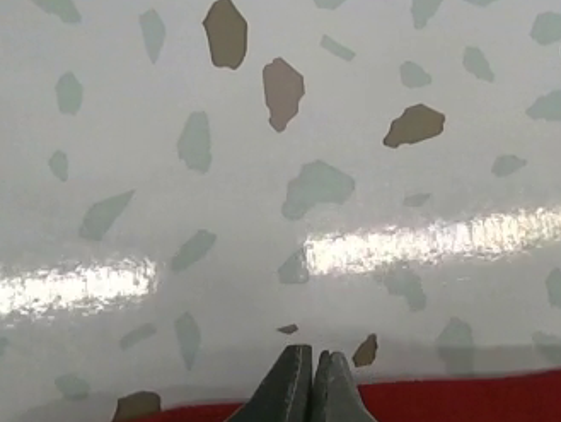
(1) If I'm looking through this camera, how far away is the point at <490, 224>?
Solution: About 7.6 inches.
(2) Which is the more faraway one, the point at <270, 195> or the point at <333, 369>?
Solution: I think the point at <270, 195>.
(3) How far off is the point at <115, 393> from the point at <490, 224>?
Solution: I get 4.6 inches.
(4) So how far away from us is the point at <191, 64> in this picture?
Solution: The point at <191, 64> sits about 7.7 inches away.
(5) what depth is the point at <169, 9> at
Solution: I'd say 7.7 inches.
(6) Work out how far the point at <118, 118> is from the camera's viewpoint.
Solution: About 7.6 inches.
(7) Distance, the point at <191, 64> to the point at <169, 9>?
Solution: Roughly 0.7 inches in a straight line.
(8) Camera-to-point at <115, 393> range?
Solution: Its depth is about 7.3 inches.
